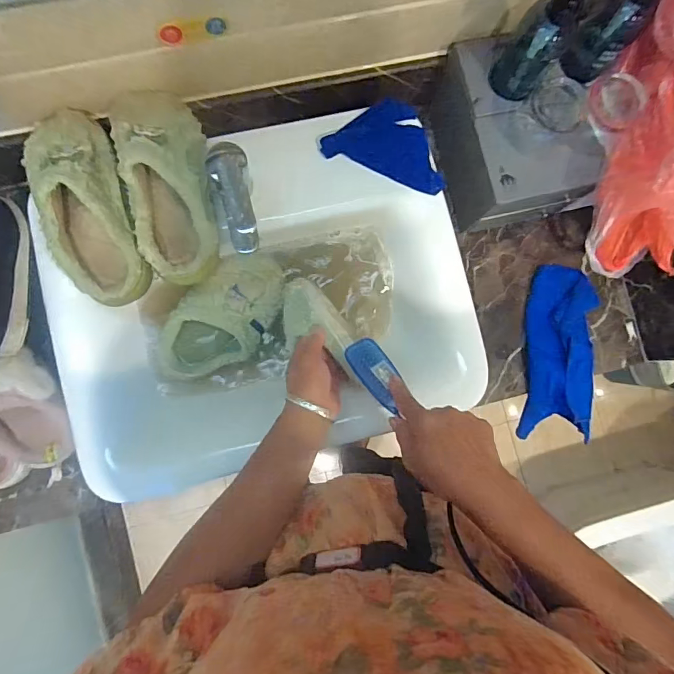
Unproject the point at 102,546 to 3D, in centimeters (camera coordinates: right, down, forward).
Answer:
(-57.8, 51.5, 106.2)

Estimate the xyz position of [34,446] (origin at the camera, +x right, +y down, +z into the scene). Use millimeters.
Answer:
(-397, 144, 566)

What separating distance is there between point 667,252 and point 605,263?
6.4cm

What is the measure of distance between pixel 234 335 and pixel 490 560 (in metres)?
0.412

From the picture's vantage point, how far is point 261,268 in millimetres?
623

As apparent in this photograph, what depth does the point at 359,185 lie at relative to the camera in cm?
59.4

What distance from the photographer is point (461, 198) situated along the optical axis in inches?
25.86

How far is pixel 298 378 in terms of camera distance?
468mm

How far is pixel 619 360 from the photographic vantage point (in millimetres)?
678

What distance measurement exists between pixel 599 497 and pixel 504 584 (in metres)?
1.005

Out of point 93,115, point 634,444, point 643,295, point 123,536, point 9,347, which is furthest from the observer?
point 634,444

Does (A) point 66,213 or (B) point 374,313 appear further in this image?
(B) point 374,313

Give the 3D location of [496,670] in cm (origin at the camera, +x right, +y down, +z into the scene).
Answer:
(7.4, 15.5, 20.0)

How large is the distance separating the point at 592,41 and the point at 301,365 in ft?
1.737

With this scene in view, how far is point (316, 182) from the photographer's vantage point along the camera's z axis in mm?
583

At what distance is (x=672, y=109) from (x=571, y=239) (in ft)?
0.704

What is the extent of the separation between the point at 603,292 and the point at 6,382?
0.838 meters

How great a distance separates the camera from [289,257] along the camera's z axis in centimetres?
63.8

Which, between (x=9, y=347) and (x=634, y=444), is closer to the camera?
(x=9, y=347)

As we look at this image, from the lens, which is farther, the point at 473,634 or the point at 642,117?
the point at 642,117

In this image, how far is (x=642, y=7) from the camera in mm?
473

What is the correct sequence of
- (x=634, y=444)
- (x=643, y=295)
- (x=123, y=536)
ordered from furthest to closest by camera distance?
(x=634, y=444)
(x=123, y=536)
(x=643, y=295)

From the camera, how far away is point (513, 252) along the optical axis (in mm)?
683
